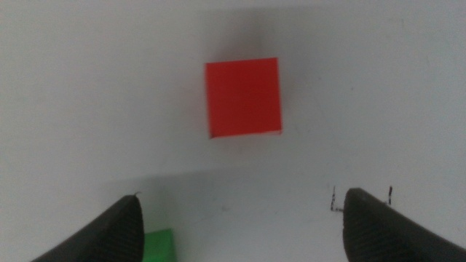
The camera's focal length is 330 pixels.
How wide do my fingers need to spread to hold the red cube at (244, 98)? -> I'd say 5 cm.
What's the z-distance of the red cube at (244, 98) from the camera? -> I'd say 22 cm.
